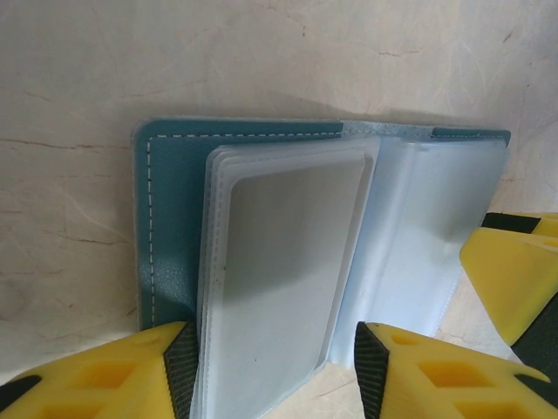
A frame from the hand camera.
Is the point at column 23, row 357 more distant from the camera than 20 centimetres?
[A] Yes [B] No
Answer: B
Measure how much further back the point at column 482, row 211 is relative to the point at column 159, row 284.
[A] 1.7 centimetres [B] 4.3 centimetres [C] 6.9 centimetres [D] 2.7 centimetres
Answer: C
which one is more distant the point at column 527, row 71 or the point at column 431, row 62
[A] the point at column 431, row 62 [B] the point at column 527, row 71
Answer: B
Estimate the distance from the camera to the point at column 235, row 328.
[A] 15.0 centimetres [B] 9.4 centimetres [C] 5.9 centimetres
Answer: B
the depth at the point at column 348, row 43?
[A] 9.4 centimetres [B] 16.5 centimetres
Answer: A
